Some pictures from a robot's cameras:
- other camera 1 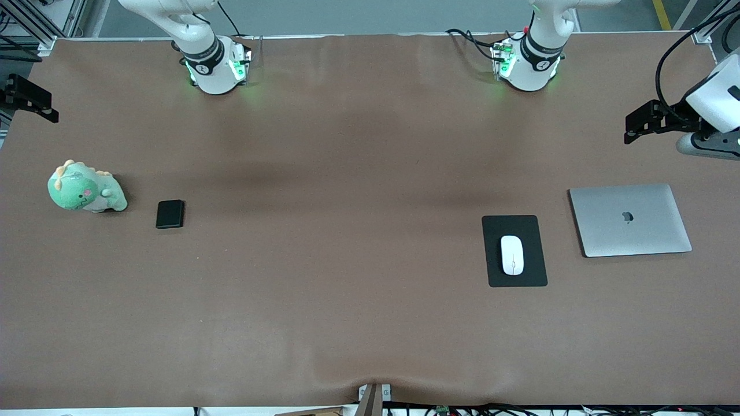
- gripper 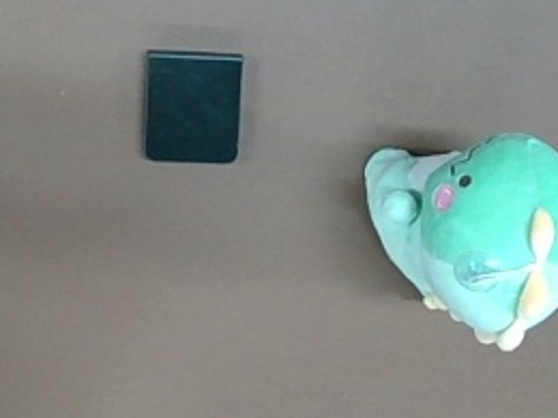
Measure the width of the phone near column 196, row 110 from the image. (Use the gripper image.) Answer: 73 millimeters
